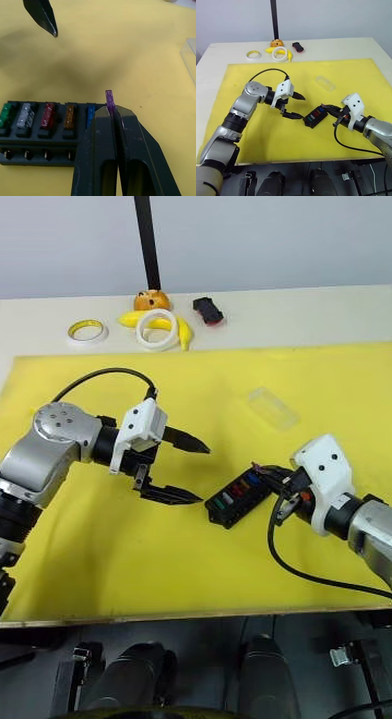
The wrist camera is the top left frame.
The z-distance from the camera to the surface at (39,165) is 131 mm.
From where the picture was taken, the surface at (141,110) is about 176 mm away.
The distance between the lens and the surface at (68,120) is 124 mm.
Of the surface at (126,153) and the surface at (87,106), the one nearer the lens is the surface at (126,153).
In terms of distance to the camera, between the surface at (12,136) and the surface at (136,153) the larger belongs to the surface at (12,136).
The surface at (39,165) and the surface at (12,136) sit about 34 mm from each other.
